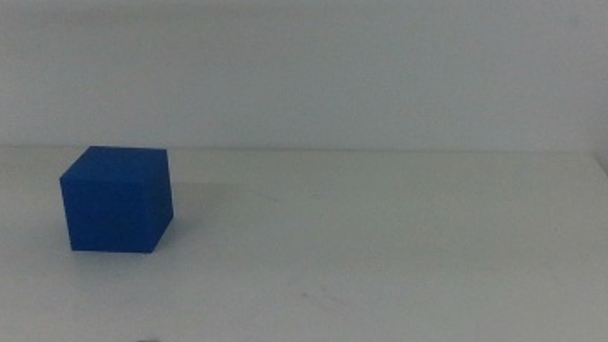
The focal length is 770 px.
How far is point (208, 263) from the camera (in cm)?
48.8
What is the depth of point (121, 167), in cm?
49.7
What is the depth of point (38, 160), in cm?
63.3
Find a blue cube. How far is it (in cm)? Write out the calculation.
Position in the image: (117, 186)
Endpoints: (62, 199), (170, 199)
Size in pixels = 170 − 62 = 108 px
True size ≈ 6.8 cm
Depth = focal length × true size / size in pixels = 770 × 6.8 / 108 = 48.5 cm
